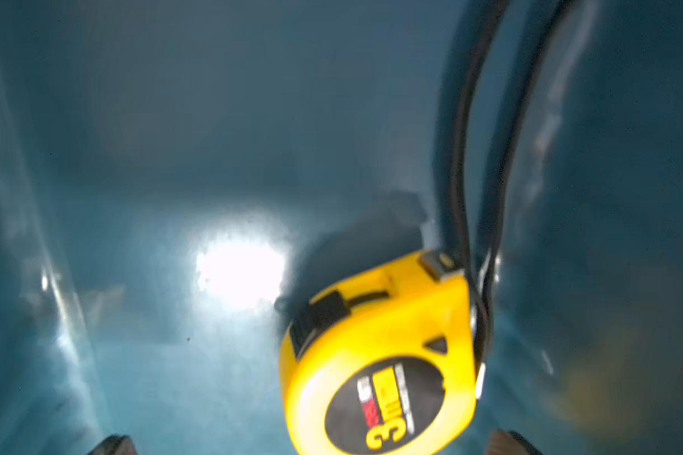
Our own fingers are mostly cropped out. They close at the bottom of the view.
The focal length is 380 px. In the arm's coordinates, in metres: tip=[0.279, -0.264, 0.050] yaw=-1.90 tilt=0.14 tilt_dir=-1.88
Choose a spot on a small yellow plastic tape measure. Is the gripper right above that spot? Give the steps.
Small yellow plastic tape measure: pixel (379, 380)
Spot straight below the gripper: (291, 423)
Error right in the picture ≈ 0.023 m
Error up in the picture ≈ 0.012 m
Picture right, in the arm's axes = (cos(yaw), sin(yaw)) = (cos(-1.90), sin(-1.90)) = (-0.323, -0.946)
Picture up, in the arm's axes = (-sin(yaw), cos(yaw)) = (0.946, -0.323)
Move = error right × picture right + error up × picture up = 0.023 × (-0.323, -0.946) + 0.012 × (0.946, -0.323) = (0.004, -0.026) m
Target = tip + move = (0.279, -0.264) + (0.004, -0.026) = (0.283, -0.290) m
Distance to move = √(0.004² + (-0.026)²) = 0.026 m
Lined up (within 0.02 m)? 0.026 ≥ 0.02, so no
